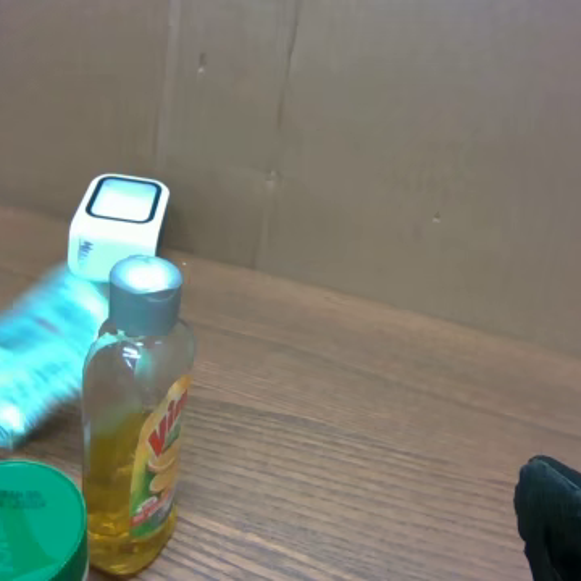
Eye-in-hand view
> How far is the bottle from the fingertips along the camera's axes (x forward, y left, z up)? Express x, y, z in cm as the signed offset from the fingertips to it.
(13.0, 5.2, 0.8)
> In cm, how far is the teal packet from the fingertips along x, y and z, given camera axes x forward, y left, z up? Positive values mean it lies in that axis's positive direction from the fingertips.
(24.4, 16.1, -1.2)
